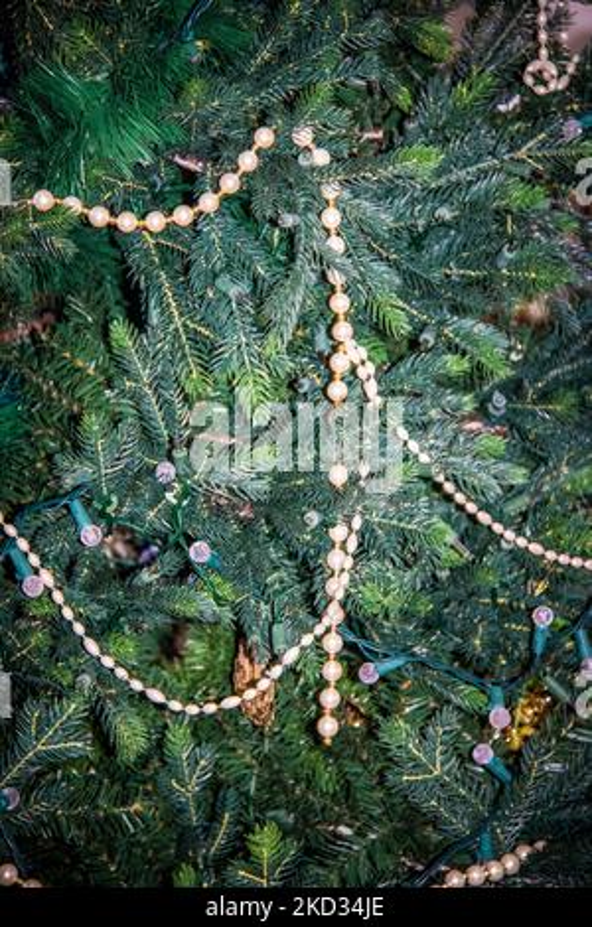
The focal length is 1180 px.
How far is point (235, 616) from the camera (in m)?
0.764
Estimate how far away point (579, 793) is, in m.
0.763
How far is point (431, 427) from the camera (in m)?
0.728
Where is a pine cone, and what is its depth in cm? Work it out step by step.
Pixel: (247, 681)
Endpoints: (239, 641), (267, 726)
Size in the image = √((267 − 239)² + (726 − 641)²) = 89 px
Physical size ≈ 6.0 cm
Depth = focal length × physical size / size in the image = 1180 × 6.0 / 89 = 79.6 cm
